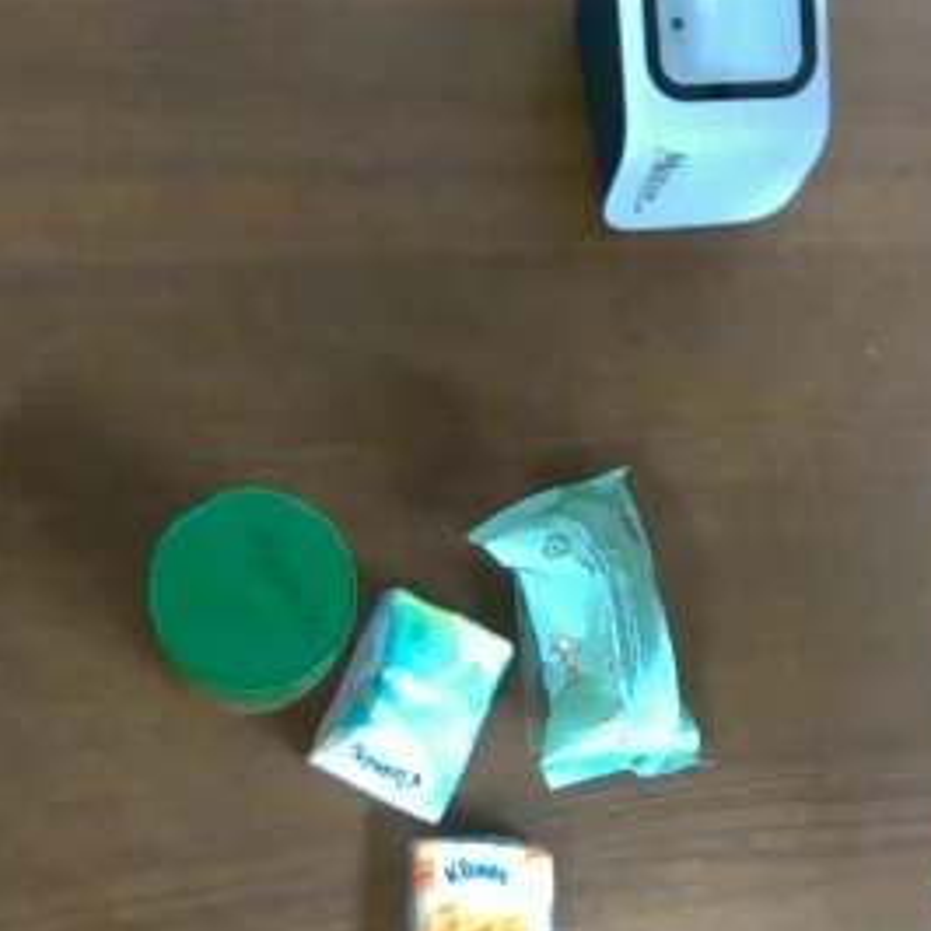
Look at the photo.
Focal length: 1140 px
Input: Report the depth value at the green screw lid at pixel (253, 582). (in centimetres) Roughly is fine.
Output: Depth: 36 cm.
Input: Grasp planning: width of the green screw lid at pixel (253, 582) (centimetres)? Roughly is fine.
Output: Somewhere near 6 cm.
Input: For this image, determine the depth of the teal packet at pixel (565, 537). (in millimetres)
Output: About 426 mm from the camera.
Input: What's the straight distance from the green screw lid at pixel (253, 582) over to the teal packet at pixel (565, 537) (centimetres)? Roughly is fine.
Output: It's about 12 cm.
